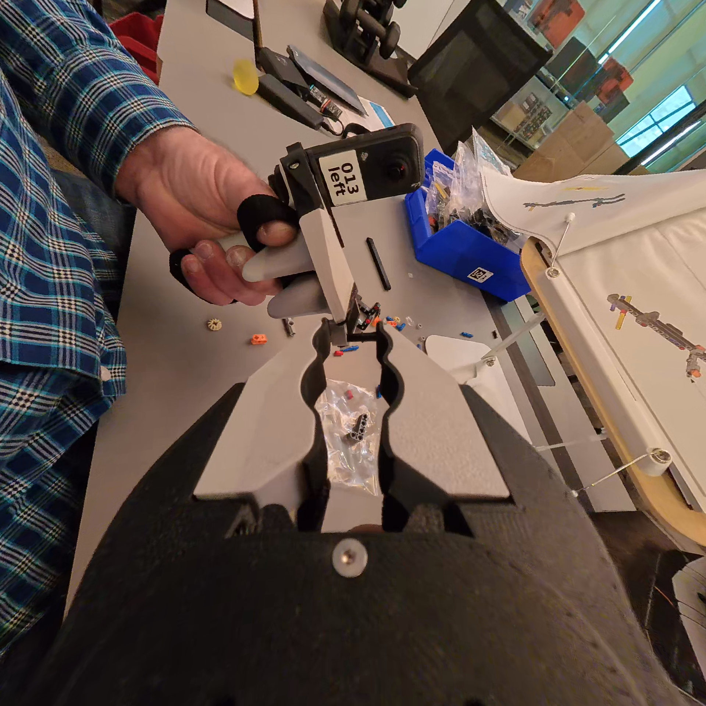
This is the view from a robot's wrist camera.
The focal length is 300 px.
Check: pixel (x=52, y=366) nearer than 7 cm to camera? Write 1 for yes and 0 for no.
0
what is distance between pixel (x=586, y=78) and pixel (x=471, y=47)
about 496.6 cm
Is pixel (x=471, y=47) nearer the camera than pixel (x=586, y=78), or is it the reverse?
pixel (x=471, y=47)
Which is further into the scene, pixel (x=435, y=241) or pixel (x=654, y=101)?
pixel (x=654, y=101)
